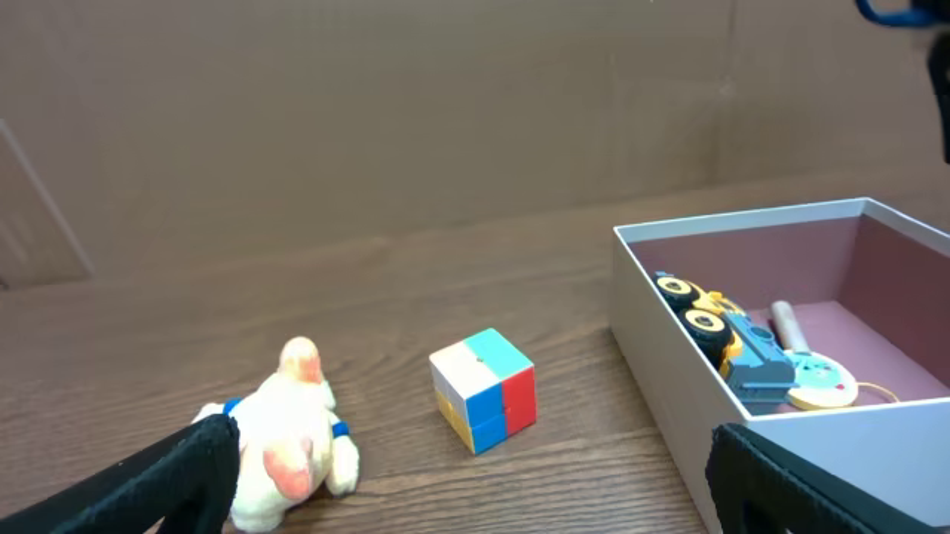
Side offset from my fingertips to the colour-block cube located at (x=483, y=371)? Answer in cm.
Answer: 0.5 cm right
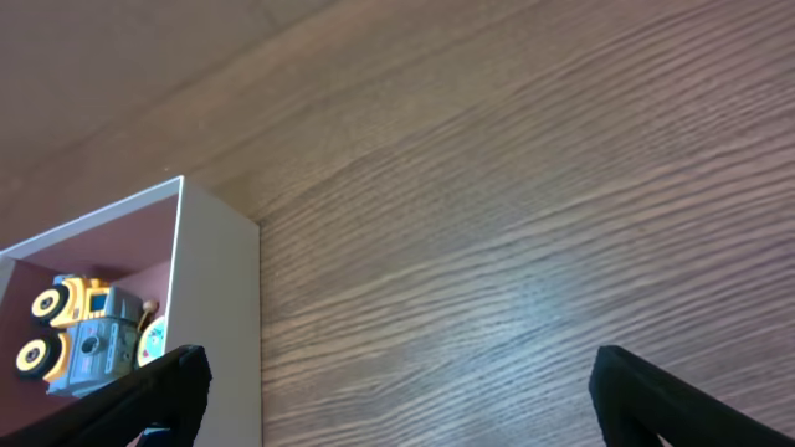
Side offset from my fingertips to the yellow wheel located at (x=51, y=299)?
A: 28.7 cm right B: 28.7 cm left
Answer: B: 28.7 cm left
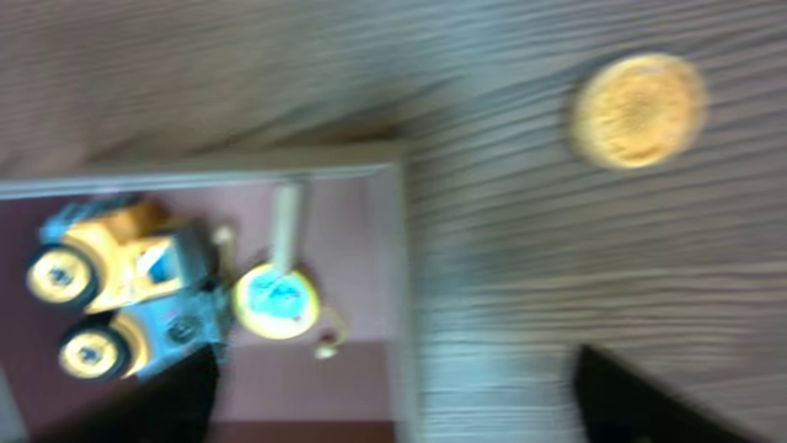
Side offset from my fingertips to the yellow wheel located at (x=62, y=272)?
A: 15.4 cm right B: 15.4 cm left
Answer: B: 15.4 cm left
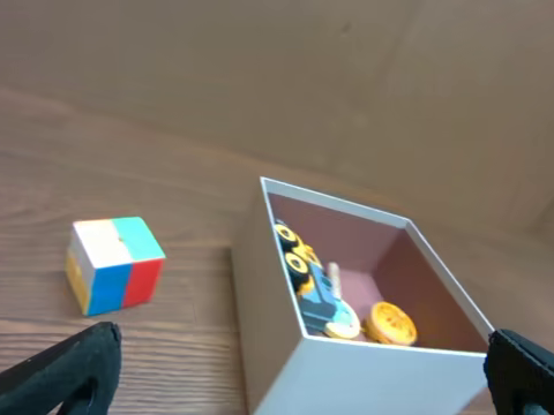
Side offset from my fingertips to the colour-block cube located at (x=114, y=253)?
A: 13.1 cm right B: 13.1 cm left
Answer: B: 13.1 cm left
